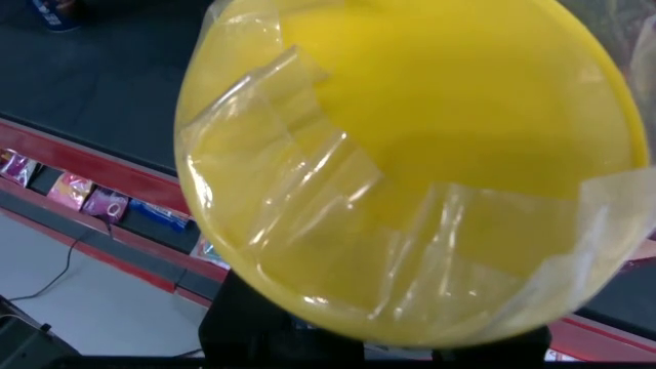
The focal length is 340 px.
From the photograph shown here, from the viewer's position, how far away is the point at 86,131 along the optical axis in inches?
14.56

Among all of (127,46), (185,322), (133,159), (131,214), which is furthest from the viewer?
(185,322)

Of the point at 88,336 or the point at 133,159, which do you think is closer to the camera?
the point at 133,159

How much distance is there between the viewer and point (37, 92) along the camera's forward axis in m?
0.413

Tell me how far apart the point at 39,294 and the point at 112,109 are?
1.237m

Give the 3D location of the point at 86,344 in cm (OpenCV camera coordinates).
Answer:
(-80.9, 52.7, 111.7)

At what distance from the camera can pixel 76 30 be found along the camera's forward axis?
483mm

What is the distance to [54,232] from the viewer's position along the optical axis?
125.7cm

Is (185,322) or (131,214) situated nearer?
(131,214)

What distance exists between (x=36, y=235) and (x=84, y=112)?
1285 mm

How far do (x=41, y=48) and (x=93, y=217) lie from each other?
0.449m

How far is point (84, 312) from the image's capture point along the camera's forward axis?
3.816 ft

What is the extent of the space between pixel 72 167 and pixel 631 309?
0.531m

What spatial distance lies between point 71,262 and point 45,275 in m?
0.094

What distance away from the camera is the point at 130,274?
120.0cm

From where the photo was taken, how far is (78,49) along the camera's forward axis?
458 millimetres

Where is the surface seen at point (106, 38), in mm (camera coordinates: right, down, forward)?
(-312, -205, 466)

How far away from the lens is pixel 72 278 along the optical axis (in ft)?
4.006

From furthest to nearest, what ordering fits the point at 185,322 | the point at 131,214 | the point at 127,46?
the point at 185,322
the point at 131,214
the point at 127,46

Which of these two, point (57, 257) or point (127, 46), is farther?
point (57, 257)

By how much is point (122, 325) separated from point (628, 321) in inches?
52.15

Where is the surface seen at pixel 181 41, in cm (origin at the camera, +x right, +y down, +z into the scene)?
(-19.8, -19.3, 45.0)

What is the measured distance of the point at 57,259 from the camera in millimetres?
1254
